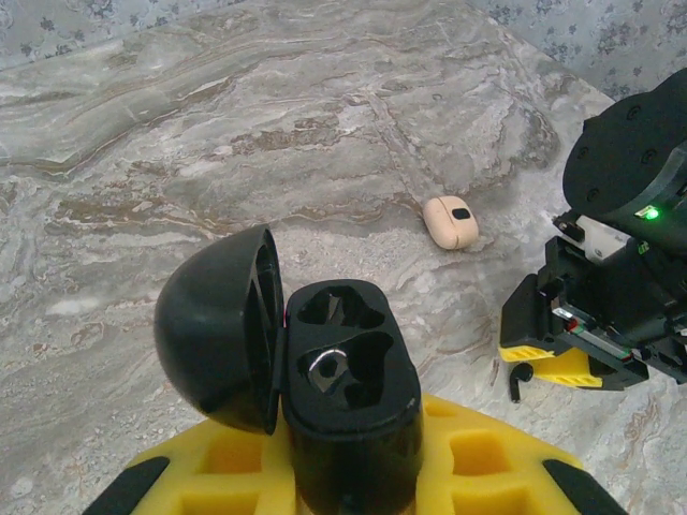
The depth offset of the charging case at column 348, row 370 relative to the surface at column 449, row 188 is -36.1 cm.
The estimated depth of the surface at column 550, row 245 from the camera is 28.7 cm.
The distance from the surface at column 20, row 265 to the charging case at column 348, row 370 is 33.8 cm.
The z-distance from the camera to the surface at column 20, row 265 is 30.9 cm.
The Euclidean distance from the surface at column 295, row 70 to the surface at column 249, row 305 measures 47.9 cm.
